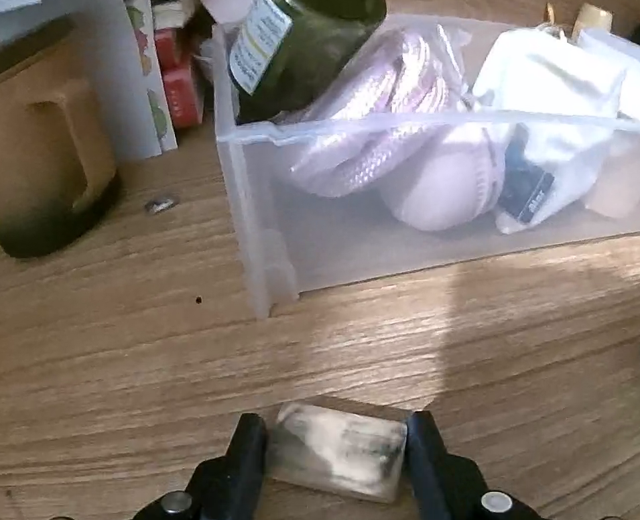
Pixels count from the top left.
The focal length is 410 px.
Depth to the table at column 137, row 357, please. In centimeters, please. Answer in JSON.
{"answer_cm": 14.6}
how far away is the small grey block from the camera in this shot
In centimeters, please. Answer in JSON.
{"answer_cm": 10.7}
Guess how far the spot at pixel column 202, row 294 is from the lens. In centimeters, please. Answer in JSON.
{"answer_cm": 16.8}
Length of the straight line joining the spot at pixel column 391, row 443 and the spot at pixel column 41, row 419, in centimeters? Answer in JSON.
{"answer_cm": 13.3}
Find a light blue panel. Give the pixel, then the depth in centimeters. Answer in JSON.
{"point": null, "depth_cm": null}
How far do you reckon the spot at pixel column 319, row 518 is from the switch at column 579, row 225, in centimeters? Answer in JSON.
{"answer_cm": null}
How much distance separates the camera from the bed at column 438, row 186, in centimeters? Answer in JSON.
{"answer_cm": null}
